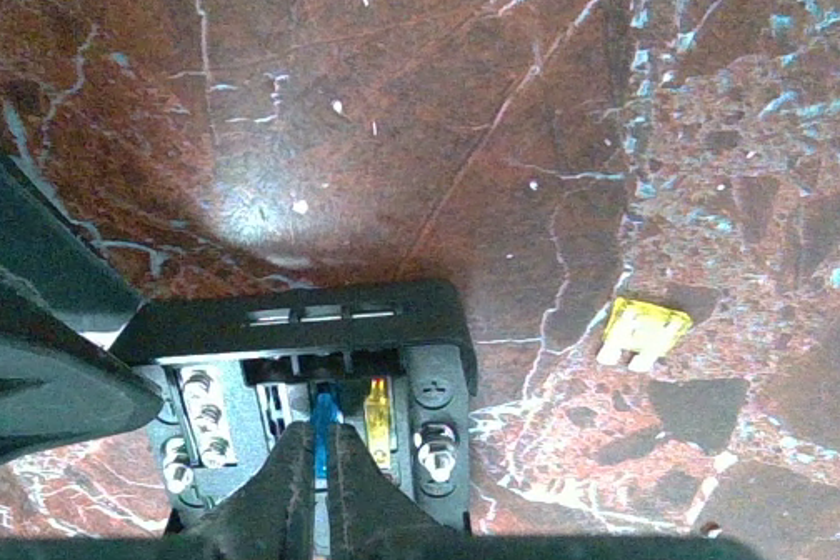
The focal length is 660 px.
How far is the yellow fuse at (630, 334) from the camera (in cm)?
17.0
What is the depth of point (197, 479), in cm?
17.0
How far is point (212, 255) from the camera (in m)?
0.17
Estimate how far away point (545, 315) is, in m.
0.17
